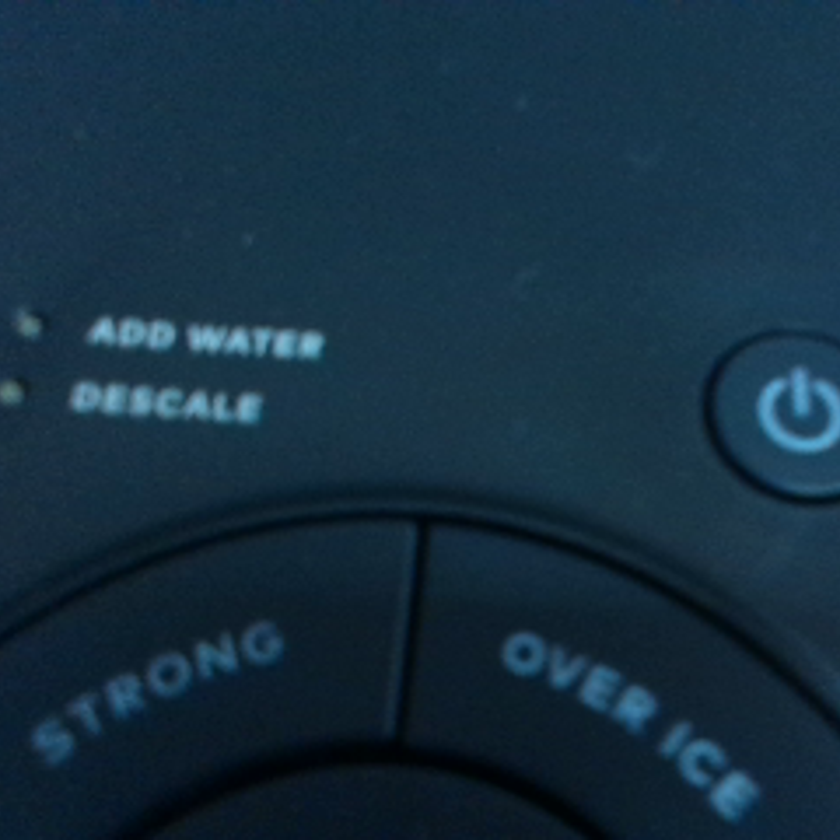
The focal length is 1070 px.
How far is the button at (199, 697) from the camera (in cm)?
6.0
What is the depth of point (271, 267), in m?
0.072
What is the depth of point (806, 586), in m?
0.064
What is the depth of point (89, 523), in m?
0.064
